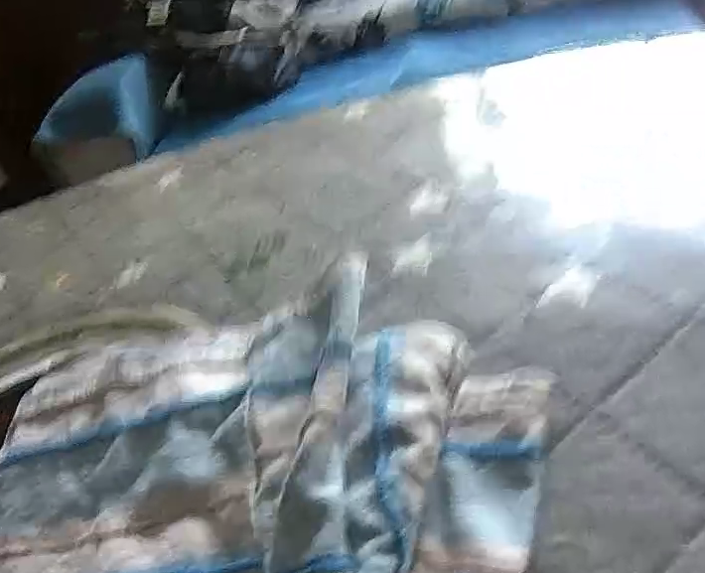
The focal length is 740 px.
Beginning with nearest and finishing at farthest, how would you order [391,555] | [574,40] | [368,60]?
1. [391,555]
2. [574,40]
3. [368,60]

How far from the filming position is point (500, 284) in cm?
28.8

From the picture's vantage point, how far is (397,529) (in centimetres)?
18.7

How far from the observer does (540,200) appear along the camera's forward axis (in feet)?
1.062

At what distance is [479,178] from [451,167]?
0.070ft

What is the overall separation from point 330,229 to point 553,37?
43.96 inches

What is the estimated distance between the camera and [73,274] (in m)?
0.447

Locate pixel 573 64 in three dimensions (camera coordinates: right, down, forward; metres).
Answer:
(0.133, -0.141, 0.428)

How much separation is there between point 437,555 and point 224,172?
337 millimetres

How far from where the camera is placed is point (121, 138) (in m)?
1.397

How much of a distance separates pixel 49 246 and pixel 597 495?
1.410 feet

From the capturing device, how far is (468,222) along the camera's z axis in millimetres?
329

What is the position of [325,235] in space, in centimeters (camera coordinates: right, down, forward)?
(-1.3, -2.5, 36.4)

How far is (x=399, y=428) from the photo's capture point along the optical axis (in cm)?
20.5

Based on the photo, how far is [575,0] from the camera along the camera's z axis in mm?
1450

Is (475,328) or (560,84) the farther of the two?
(560,84)

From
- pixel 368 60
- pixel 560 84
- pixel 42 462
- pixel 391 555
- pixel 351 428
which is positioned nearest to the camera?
pixel 391 555

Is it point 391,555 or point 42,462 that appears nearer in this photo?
point 391,555

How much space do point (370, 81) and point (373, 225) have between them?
109.7cm

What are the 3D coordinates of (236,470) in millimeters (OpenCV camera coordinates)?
(-35, 54, 214)

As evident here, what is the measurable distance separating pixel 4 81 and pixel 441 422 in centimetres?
282.3

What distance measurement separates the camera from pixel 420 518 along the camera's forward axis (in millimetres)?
195

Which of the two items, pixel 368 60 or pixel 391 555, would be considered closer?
pixel 391 555
